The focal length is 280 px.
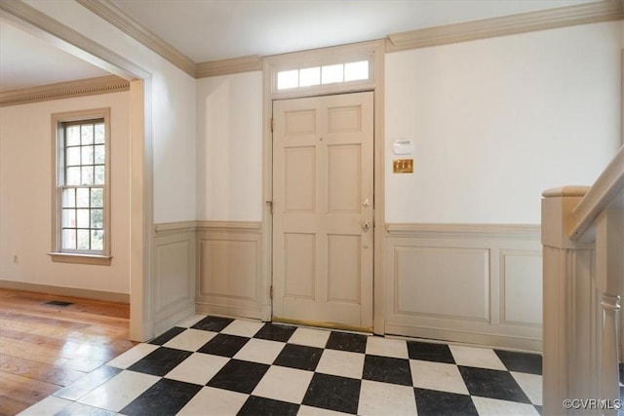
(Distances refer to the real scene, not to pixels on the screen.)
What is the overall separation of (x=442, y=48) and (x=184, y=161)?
8.31 feet

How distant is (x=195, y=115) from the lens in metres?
2.93

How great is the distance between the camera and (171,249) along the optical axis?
2.62 m

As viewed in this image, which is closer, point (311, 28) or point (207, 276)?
point (311, 28)

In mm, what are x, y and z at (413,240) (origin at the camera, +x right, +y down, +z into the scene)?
(870, 275, 2400)

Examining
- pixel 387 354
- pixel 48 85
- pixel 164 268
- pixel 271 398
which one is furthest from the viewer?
pixel 48 85

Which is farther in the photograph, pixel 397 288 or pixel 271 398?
pixel 397 288

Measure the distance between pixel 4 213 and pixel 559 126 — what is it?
6.14m

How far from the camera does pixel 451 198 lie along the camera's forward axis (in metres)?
2.32

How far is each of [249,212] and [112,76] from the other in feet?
7.24

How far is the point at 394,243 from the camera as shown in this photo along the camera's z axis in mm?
2438

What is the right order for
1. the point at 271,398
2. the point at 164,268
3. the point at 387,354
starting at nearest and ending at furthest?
the point at 271,398 → the point at 387,354 → the point at 164,268

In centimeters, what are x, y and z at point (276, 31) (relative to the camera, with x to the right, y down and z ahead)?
(-30, -147, 234)

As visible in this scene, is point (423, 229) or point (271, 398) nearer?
point (271, 398)

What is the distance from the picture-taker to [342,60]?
2.54 meters

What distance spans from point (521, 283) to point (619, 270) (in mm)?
1844

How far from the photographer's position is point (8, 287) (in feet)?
12.1

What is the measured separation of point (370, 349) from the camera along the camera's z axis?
2.23m

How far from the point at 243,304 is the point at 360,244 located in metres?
1.32

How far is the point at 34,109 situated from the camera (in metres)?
3.50

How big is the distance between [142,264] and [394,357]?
2.14 m

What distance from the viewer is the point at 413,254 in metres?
2.40

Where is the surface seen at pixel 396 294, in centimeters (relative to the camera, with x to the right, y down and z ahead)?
(73, 75, 244)
